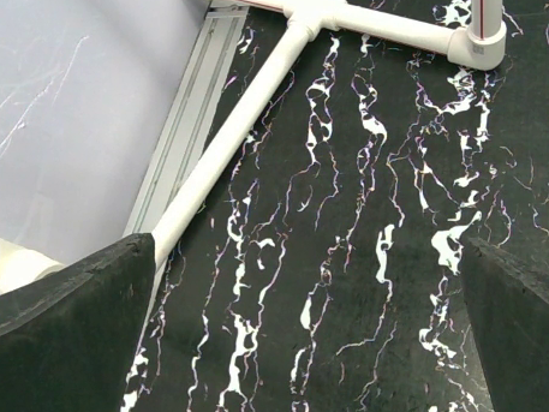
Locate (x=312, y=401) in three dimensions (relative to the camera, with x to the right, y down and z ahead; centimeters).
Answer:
(3.1, 15.2, 40.9)

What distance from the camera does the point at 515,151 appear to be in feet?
1.429

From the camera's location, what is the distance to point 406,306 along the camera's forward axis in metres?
0.415

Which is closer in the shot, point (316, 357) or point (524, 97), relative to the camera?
point (316, 357)

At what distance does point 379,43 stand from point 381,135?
0.113 m

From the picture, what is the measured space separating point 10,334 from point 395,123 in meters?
0.444

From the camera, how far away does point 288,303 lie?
1.475ft

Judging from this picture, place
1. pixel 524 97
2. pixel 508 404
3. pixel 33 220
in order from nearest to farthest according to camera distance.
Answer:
pixel 508 404 < pixel 524 97 < pixel 33 220

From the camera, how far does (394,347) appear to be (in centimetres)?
40.5

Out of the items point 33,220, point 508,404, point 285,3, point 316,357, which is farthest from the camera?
point 285,3

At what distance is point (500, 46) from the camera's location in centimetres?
44.2

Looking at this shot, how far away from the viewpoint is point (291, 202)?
0.489 meters

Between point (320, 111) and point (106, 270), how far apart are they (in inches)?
16.72

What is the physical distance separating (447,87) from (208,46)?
311 mm

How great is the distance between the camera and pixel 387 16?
50.9 cm

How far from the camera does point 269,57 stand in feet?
1.777

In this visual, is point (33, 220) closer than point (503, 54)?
No

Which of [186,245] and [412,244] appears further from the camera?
[186,245]

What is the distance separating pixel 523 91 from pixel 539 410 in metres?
0.426

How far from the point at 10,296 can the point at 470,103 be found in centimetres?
44.9

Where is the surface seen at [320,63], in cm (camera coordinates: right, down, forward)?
(4.9, -15.3, 54.8)

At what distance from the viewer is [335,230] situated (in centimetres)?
46.3

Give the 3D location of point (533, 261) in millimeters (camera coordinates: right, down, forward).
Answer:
(205, 44, 396)
